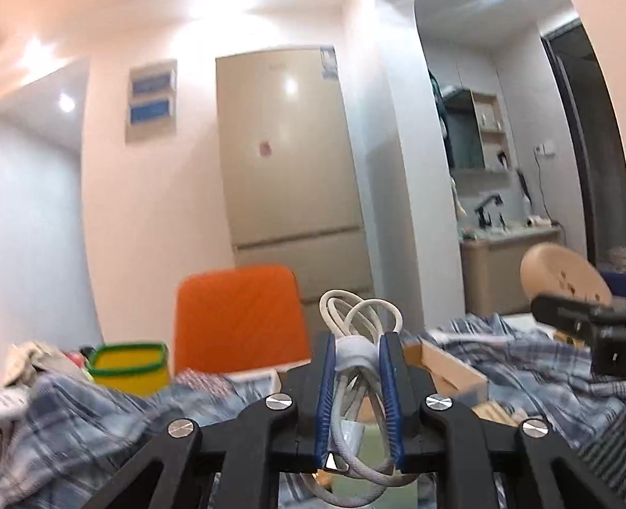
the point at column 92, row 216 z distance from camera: 1.53 m
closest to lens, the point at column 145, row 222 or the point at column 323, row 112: The point at column 323, row 112
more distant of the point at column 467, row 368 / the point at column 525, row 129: The point at column 525, row 129
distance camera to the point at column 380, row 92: 1.45 m
